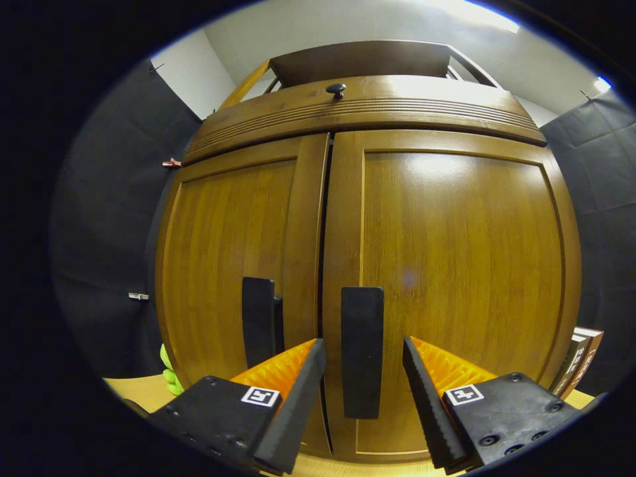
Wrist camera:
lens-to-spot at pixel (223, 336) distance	20 centimeters.
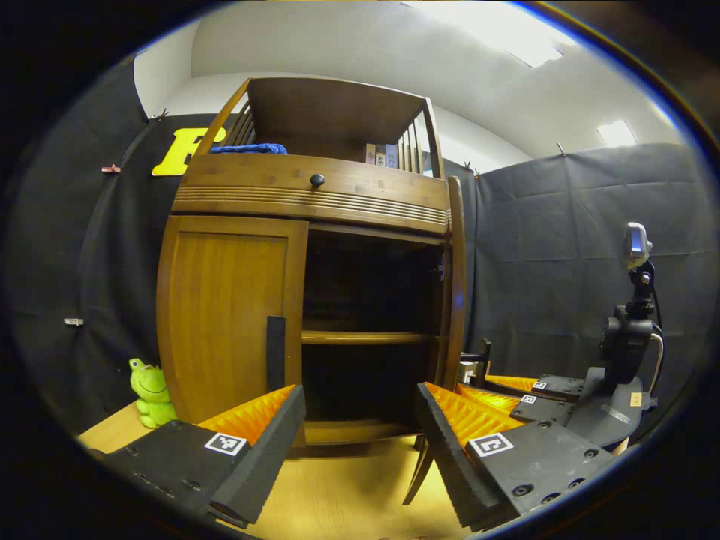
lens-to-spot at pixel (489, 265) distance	122 centimeters.
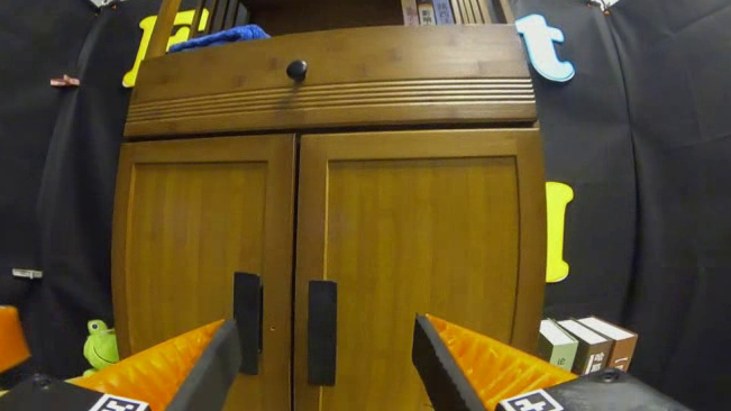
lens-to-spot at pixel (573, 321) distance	53 centimeters.
